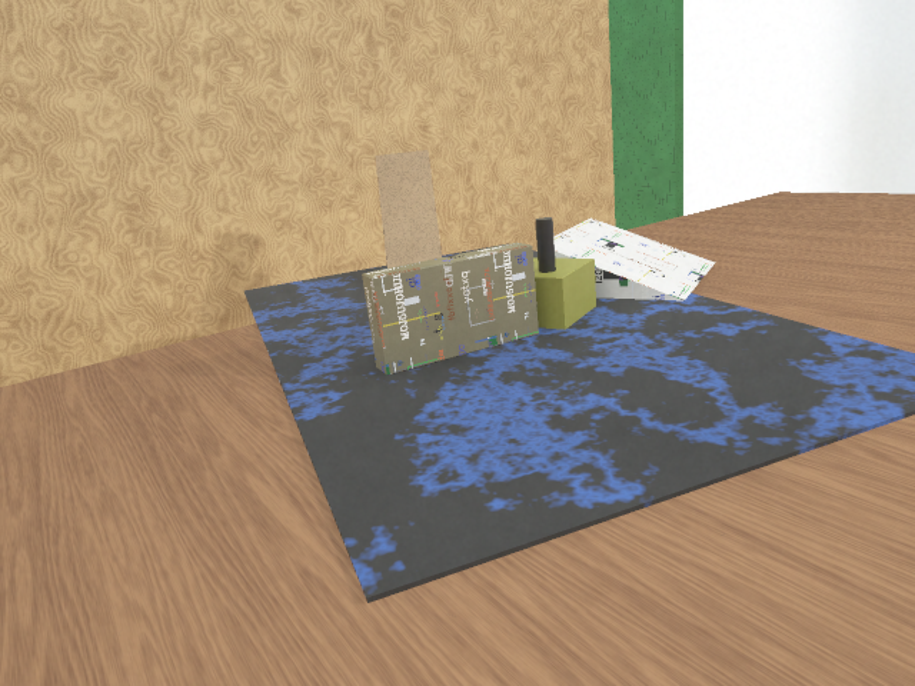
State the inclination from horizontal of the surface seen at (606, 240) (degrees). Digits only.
21
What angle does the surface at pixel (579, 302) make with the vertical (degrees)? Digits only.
0
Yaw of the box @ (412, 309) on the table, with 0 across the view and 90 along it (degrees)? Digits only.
27
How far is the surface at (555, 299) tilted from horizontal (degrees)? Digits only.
90
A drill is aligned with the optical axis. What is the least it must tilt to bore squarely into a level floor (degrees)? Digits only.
72
